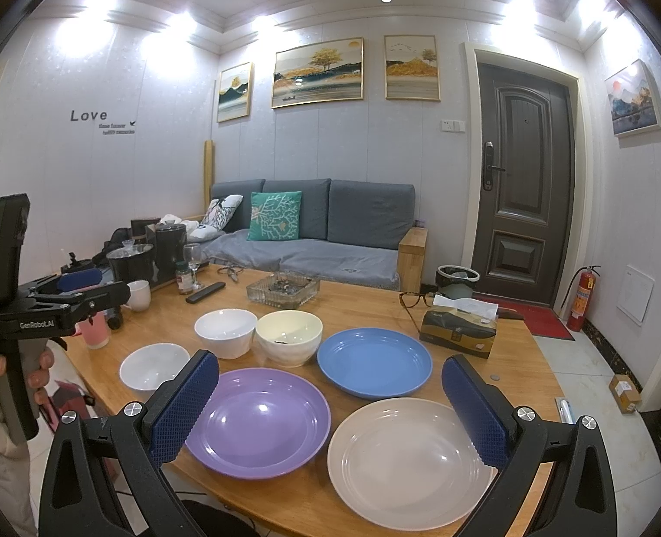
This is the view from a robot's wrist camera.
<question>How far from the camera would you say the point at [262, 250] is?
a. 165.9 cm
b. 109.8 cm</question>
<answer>a.</answer>
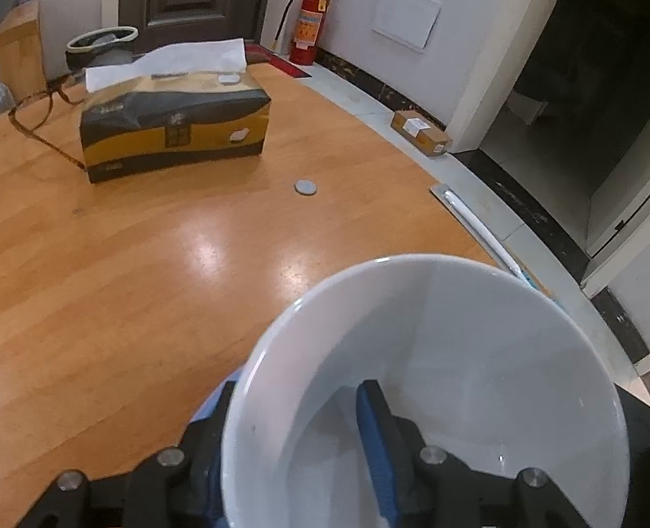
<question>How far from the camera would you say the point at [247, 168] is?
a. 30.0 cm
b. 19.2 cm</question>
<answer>a.</answer>
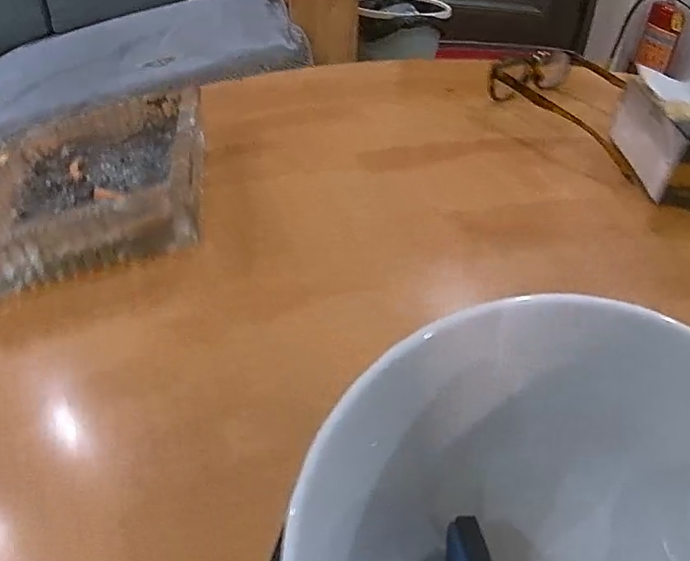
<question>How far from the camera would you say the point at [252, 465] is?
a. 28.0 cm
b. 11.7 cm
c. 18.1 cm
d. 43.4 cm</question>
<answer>c.</answer>
